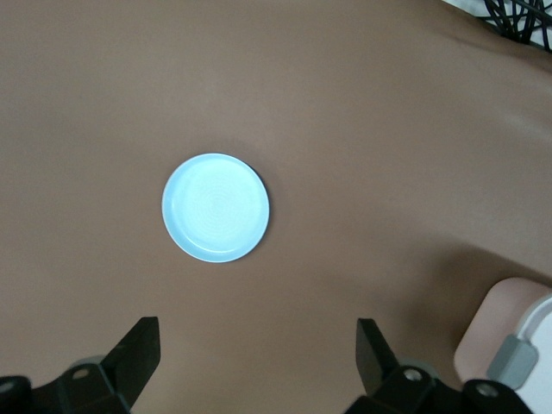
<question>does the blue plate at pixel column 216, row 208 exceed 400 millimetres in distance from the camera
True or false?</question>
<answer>true</answer>
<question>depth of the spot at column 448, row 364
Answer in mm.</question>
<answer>566 millimetres</answer>
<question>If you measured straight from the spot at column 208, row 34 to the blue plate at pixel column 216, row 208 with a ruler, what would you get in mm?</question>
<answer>290 millimetres</answer>
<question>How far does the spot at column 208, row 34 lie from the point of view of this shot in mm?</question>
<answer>552 millimetres</answer>
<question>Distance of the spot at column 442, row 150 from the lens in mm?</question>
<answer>531 millimetres</answer>
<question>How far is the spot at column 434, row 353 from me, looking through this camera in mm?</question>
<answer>567 millimetres</answer>
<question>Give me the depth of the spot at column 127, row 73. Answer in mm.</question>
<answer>575 millimetres</answer>
